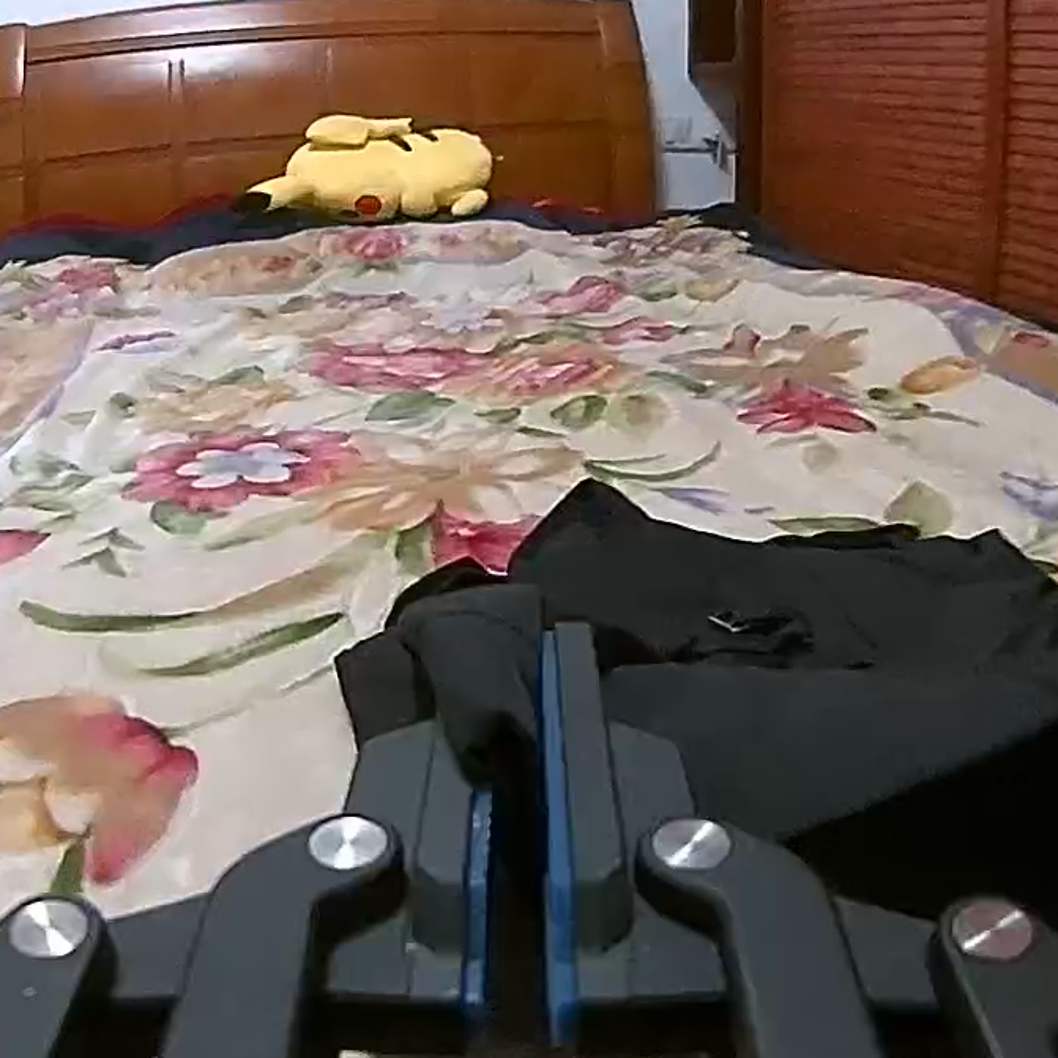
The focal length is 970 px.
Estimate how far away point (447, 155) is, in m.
1.82
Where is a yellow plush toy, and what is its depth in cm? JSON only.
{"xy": [357, 167], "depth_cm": 175.7}
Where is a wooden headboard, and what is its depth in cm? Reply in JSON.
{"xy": [128, 119], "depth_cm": 179.0}
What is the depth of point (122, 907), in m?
0.34
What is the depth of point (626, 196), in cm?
213.2
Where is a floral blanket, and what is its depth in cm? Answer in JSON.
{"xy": [189, 473], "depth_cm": 78.8}
